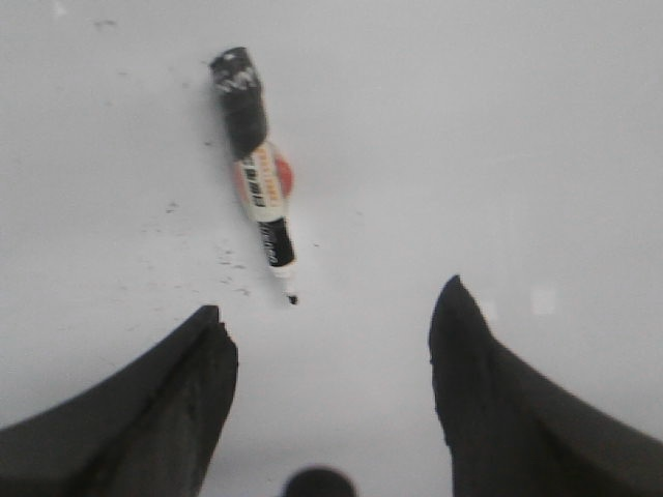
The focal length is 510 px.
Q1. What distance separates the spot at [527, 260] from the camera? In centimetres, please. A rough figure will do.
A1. About 31 centimetres from the camera.

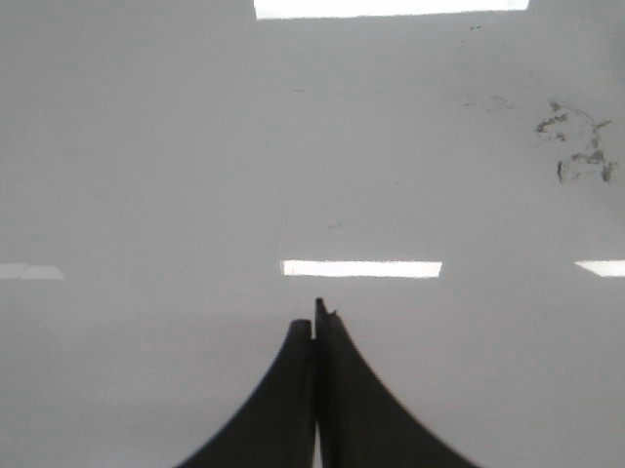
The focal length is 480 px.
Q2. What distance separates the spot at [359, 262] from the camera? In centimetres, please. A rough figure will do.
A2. About 33 centimetres from the camera.

